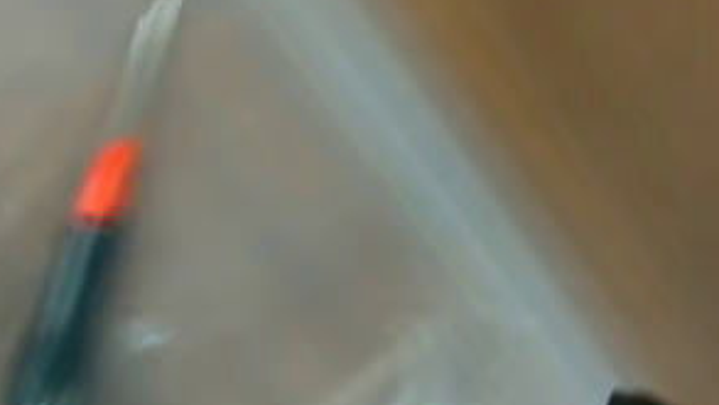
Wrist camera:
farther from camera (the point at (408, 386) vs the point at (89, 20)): point at (408, 386)
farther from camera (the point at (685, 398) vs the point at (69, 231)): point at (685, 398)
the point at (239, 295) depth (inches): 10.1
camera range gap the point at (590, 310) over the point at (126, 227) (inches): 1.5
